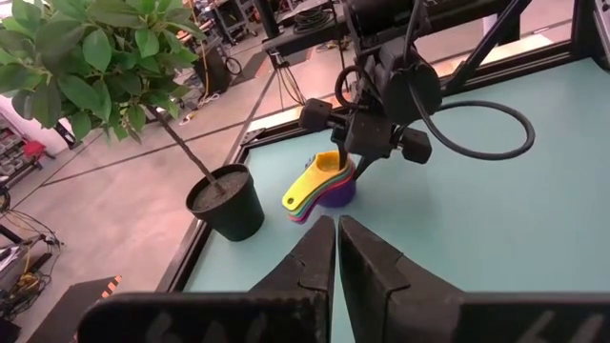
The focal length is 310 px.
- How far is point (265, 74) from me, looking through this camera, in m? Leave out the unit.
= 4.464
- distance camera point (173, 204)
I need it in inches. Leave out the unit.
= 102.5
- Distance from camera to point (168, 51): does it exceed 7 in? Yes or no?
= yes
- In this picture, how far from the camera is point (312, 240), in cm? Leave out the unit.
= 8.3
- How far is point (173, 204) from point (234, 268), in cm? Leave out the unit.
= 234.3
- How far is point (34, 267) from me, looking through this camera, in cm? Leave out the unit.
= 259.4
